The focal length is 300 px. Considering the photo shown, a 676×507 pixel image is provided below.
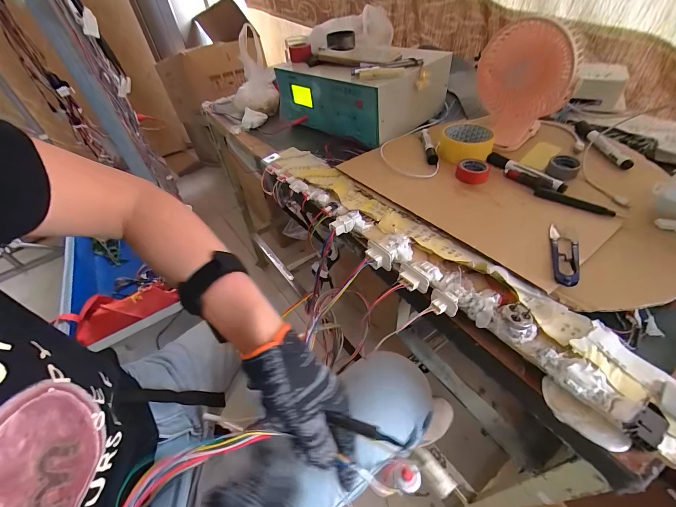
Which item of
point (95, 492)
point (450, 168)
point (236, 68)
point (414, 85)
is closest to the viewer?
point (95, 492)

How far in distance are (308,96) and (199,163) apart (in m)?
1.891

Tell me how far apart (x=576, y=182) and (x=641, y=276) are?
0.655 feet

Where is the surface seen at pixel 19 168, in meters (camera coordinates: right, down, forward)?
(-0.242, -0.064, 0.225)

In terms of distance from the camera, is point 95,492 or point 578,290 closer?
point 95,492

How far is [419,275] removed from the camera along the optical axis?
335mm

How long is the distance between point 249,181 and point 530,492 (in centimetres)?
122.5

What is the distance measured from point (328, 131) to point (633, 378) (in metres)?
0.631

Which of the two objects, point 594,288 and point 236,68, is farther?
point 236,68

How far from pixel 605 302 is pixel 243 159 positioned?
113.5 centimetres

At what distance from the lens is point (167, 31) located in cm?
154.3

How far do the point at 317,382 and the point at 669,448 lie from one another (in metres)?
0.270

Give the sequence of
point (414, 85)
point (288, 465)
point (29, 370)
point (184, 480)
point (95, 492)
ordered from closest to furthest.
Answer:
point (29, 370) → point (95, 492) → point (288, 465) → point (184, 480) → point (414, 85)

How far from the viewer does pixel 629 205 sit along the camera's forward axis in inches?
16.42

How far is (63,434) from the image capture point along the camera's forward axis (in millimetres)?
193

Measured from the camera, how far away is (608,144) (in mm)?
493

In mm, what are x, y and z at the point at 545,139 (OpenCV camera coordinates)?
(384, -212, 550)

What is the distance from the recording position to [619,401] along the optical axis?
246 millimetres

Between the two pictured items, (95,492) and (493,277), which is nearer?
(95,492)

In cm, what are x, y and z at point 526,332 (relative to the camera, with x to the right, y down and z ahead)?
(18.3, 7.7, 28.9)

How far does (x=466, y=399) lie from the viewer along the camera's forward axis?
1.443ft

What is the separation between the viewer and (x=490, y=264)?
34.7cm

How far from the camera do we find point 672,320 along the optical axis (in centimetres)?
31.1
